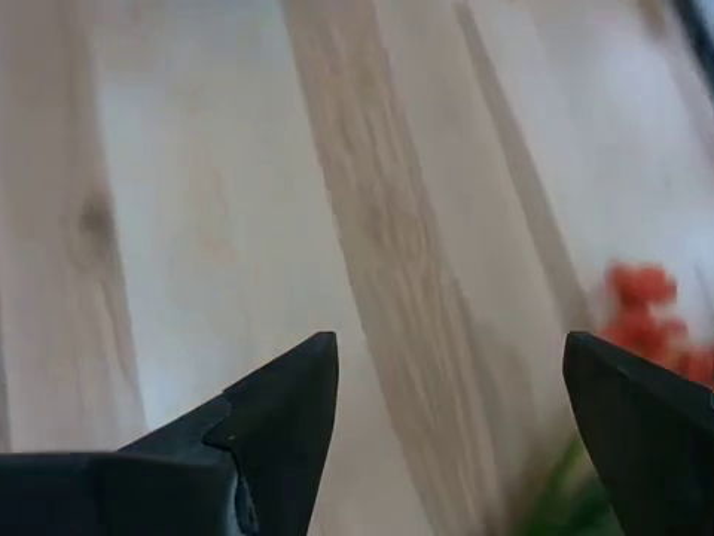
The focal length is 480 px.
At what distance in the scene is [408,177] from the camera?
0.230 m

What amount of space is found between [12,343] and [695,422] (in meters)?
0.218

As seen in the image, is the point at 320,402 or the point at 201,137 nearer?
the point at 320,402

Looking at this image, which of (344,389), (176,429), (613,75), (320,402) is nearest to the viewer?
(176,429)

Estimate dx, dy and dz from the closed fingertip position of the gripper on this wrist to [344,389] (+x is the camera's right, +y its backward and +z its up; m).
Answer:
(-0.027, -0.094, -0.030)

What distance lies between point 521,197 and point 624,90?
102 millimetres

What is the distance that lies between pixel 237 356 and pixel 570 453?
0.490ft

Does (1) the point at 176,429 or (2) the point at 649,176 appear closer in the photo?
(1) the point at 176,429

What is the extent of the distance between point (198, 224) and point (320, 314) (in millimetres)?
65

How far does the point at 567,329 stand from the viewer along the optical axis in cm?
22.0

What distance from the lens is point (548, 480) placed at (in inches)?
7.90

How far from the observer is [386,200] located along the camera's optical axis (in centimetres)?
22.6

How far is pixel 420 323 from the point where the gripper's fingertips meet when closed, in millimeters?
104

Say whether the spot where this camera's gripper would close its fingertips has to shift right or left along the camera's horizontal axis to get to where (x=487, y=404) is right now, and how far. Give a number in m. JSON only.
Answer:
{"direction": "right", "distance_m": 0.035}

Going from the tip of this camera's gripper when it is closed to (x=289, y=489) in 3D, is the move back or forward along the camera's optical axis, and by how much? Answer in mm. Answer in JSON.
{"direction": "back", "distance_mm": 31}

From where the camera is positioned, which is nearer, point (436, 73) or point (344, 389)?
point (344, 389)

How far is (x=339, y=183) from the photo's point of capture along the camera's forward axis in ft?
0.740

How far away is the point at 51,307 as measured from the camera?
0.647ft

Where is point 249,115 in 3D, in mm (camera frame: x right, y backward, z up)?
(-49, -229, 70)

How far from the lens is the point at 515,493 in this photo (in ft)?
0.647

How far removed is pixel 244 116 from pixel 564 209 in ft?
0.533

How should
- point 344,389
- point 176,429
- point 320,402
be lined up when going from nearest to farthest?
1. point 176,429
2. point 320,402
3. point 344,389

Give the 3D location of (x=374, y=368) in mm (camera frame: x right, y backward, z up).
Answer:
(8, -205, -43)

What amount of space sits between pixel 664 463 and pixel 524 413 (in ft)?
0.481

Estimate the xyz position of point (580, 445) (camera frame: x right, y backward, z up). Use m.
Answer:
(0.098, -0.201, -0.078)

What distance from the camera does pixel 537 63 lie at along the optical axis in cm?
26.0

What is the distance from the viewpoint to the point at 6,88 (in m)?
0.219
